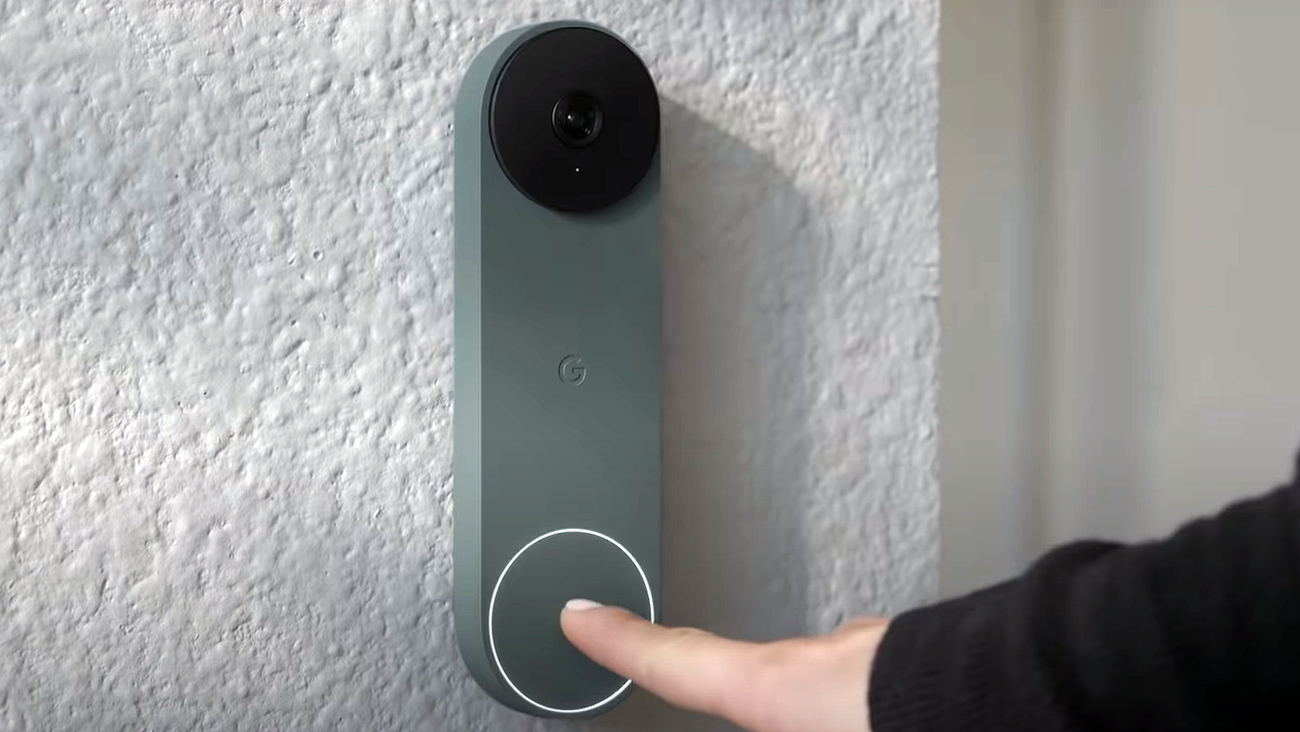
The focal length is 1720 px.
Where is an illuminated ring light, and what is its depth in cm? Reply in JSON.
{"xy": [495, 607], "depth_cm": 38.5}
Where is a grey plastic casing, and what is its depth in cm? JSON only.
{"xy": [547, 417], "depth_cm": 39.2}
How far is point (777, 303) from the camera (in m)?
0.434
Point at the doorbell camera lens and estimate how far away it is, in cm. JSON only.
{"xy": [574, 119], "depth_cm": 39.0}
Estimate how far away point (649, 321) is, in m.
0.406
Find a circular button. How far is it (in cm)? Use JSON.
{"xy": [539, 615], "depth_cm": 38.9}
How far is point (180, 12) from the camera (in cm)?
37.8
